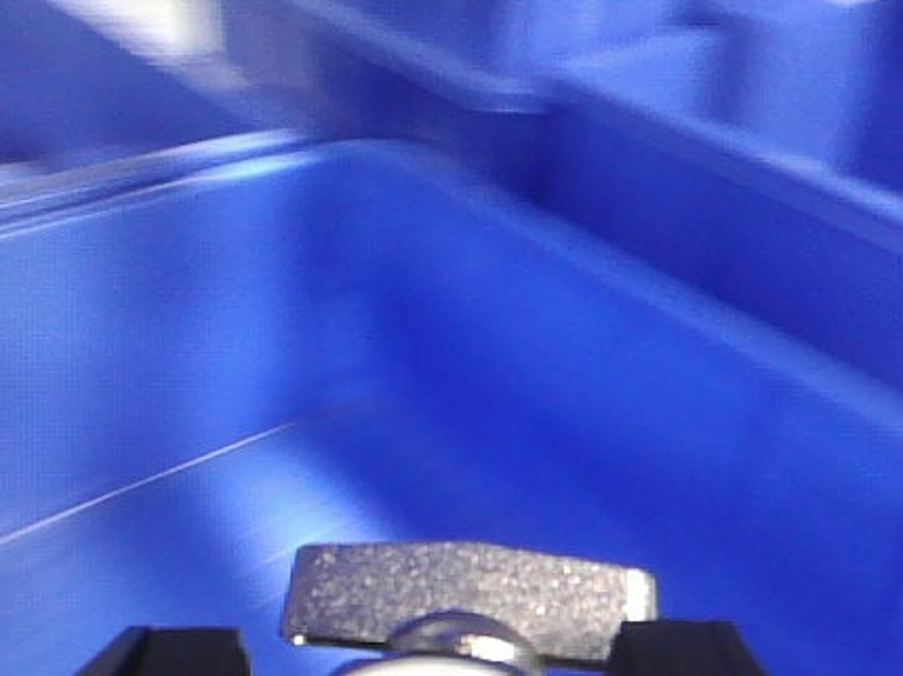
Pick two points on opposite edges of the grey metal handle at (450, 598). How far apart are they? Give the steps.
Actual size ≈ 4.0 cm
Edges: (289, 585), (654, 616)
Size in the image = sqrt((654 - 289)^2 + (616 - 585)^2) = 366 px
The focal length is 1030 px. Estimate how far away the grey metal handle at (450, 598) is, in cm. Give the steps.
Distance = focal length * actual size / size in the image = 1030 * 4.0 / 366 = 11.3 cm
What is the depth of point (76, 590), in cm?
49.8
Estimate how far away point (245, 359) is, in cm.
55.2
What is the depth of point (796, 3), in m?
0.734
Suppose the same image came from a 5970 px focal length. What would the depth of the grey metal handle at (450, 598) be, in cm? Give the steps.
Distance = focal length * actual size / size in the image = 5970 * 4.0 / 366 = 65.2 cm
